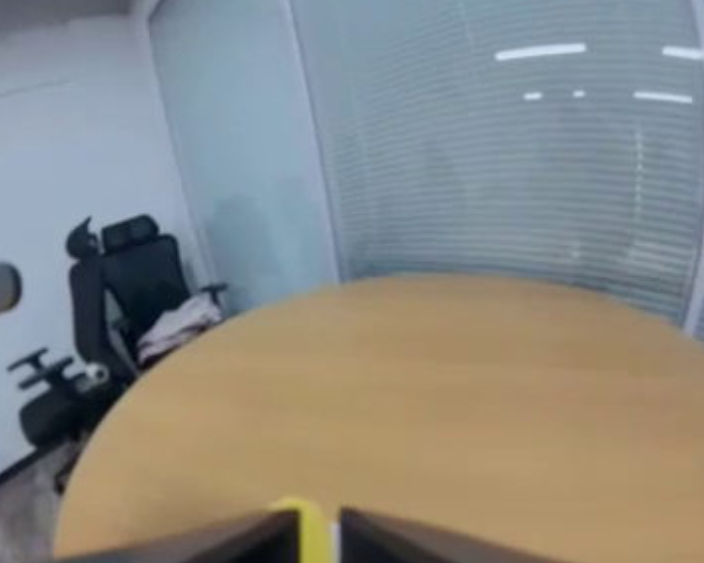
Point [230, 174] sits 1409 mm from the camera.
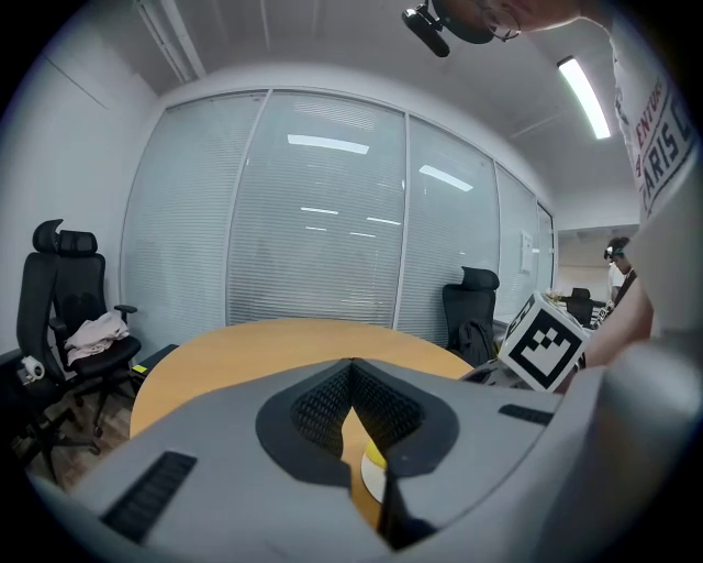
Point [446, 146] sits 1076 mm from the camera.
